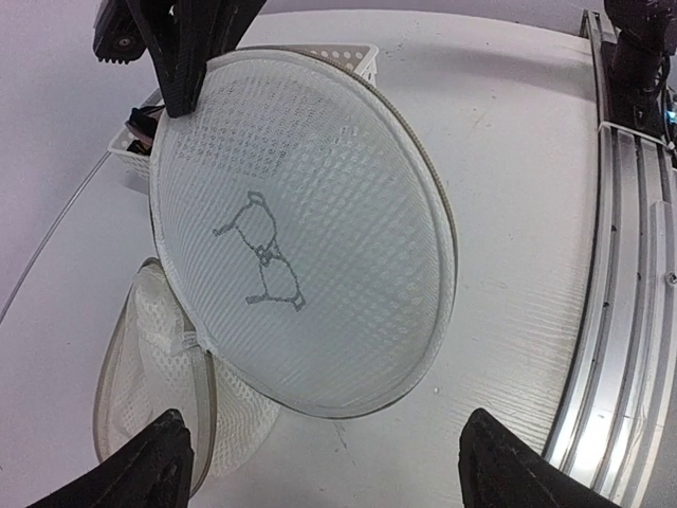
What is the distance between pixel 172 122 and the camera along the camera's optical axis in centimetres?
14.8

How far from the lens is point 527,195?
0.303 metres

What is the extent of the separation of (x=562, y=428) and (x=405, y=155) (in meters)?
0.230

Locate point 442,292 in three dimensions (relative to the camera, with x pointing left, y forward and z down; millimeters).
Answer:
(-33, 103, 13)

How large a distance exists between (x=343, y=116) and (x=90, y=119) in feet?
2.123

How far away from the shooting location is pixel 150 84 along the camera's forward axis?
616mm

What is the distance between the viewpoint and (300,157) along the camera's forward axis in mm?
119

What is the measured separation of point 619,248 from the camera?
0.793 ft

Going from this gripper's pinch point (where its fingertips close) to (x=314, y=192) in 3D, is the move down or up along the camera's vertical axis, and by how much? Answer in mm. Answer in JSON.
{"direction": "up", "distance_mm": 72}

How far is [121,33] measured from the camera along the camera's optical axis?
17.2 cm

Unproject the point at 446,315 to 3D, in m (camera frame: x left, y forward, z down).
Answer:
(-0.035, 0.105, 0.020)

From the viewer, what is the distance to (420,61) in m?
0.443

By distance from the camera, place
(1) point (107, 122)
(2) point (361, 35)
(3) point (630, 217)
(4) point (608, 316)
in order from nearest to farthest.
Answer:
(4) point (608, 316)
(3) point (630, 217)
(2) point (361, 35)
(1) point (107, 122)

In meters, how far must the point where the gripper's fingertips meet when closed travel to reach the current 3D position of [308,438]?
0.179

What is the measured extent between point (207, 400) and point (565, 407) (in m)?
0.245

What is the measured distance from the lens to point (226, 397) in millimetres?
260

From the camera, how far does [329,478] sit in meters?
0.227

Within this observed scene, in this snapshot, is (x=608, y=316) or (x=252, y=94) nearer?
(x=252, y=94)

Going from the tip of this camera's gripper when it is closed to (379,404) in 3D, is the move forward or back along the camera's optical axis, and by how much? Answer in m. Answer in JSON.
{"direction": "forward", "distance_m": 0.039}

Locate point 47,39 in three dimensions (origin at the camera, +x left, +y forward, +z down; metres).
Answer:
(0.471, 0.402, -0.348)

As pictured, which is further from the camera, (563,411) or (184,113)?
(563,411)

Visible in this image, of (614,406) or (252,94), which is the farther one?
(614,406)

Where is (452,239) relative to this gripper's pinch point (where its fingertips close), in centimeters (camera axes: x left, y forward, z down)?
(-3.6, 0.6, -5.5)

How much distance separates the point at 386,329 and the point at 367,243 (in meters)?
0.031

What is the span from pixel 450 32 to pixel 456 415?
52.4 centimetres

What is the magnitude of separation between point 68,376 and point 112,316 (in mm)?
99

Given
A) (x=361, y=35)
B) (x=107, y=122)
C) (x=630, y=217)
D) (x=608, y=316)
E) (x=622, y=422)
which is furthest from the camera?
(x=107, y=122)
